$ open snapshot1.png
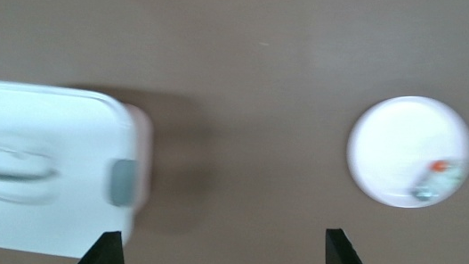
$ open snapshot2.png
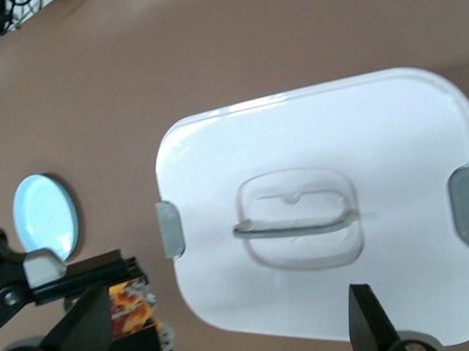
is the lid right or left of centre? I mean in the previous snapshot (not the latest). left
